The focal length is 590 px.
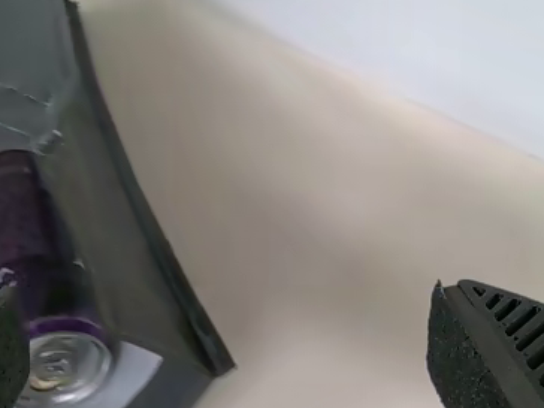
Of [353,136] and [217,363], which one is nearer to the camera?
[217,363]

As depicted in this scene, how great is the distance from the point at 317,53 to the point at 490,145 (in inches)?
5.82

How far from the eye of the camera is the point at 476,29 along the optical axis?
35.3 centimetres

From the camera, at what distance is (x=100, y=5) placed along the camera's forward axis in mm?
523

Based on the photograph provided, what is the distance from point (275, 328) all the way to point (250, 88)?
0.634 feet

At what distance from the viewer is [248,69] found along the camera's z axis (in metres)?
0.461

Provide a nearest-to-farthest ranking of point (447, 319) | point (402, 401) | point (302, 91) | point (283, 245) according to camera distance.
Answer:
point (447, 319) < point (402, 401) < point (283, 245) < point (302, 91)

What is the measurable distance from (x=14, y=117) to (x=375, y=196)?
0.266 m

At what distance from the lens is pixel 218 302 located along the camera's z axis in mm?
353

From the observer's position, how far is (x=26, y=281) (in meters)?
0.274

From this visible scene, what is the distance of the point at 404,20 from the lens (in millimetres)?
383

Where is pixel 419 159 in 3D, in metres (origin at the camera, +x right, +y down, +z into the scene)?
(0.099, -0.029, 0.398)

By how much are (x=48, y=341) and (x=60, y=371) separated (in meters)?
0.023

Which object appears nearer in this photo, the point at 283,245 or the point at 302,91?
the point at 283,245

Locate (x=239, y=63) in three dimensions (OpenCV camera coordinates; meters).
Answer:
(-0.025, -0.107, 0.465)

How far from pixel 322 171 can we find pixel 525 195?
13.1 cm

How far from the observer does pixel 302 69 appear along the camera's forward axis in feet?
1.494

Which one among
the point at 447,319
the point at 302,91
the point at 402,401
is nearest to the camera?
the point at 447,319

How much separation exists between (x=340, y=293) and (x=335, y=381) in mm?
54

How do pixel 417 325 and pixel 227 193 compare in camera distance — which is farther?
pixel 227 193

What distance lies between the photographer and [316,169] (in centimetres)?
40.2

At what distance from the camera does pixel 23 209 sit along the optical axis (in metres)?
0.313

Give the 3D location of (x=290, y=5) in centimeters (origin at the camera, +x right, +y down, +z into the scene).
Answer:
(1.4, -14.3, 44.2)
